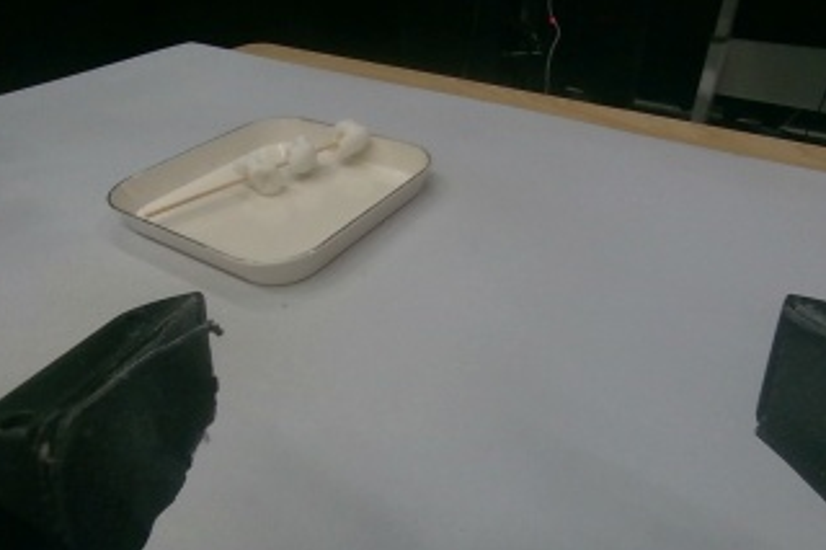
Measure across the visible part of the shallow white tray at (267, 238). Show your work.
Real span ~ 15.5 cm
Edge pixels: (171, 247), (403, 144)
Apparent span = sqrt((403 - 171)**2 + (247 - 144)**2) = 254 px
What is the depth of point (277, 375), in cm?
22.8
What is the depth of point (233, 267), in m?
0.269
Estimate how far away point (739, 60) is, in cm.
150.8
